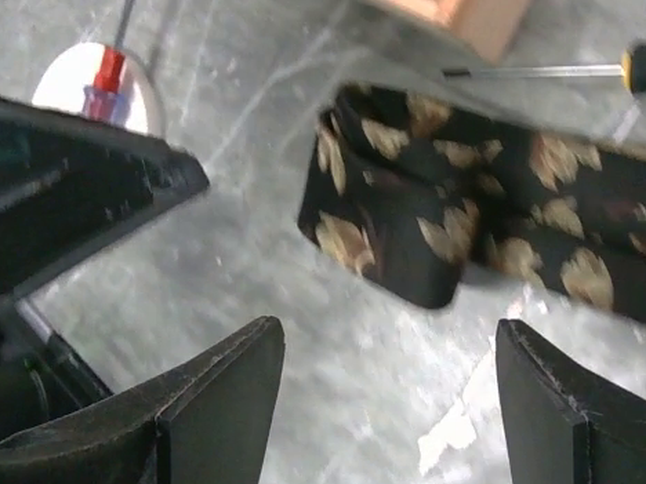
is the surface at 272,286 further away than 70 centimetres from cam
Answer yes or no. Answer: no
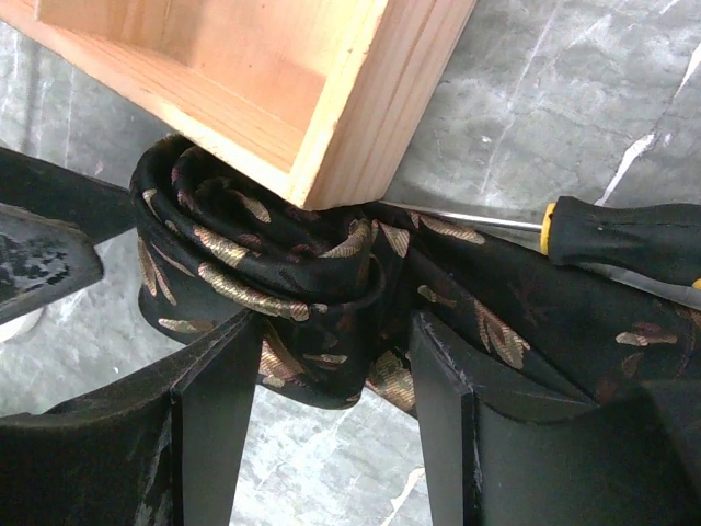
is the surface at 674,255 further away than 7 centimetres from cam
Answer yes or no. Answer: yes
